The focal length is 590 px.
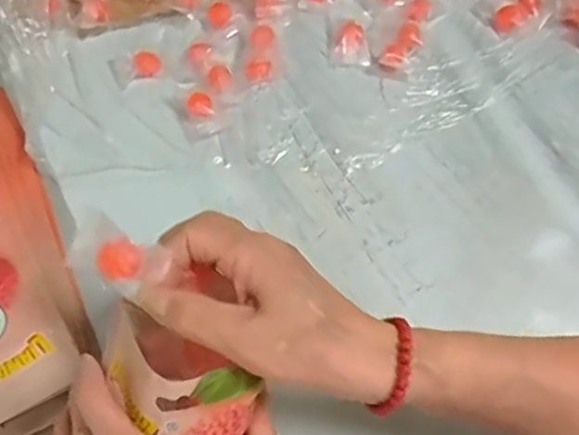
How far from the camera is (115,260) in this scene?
27.7cm

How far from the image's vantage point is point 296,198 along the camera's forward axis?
1.493 feet

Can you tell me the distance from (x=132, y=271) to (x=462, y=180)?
288mm

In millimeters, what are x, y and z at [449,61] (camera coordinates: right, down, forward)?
(141, -137, 518)

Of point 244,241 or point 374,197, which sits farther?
point 374,197

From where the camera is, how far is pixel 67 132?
1.572 feet

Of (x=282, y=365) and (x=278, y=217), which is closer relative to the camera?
(x=282, y=365)

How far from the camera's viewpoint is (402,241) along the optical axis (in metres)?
0.440

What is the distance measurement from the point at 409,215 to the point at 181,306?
233mm

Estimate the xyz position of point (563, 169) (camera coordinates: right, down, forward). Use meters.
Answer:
(0.220, -0.038, 0.470)

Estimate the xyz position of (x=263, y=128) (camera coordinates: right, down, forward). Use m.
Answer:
(-0.022, -0.073, 0.481)

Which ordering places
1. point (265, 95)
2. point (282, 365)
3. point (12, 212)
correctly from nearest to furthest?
point (282, 365)
point (12, 212)
point (265, 95)

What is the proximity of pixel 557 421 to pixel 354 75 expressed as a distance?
0.329m

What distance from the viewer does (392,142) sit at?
476mm

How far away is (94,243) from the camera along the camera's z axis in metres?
0.289

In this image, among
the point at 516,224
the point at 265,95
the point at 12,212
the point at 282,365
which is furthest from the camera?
the point at 265,95

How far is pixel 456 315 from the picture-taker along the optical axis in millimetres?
416

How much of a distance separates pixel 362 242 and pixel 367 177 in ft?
0.176

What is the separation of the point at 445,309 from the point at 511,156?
0.480 ft

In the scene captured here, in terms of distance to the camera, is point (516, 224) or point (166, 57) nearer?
point (516, 224)

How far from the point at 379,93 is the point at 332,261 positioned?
161 millimetres

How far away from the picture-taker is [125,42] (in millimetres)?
516

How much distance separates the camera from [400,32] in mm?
519
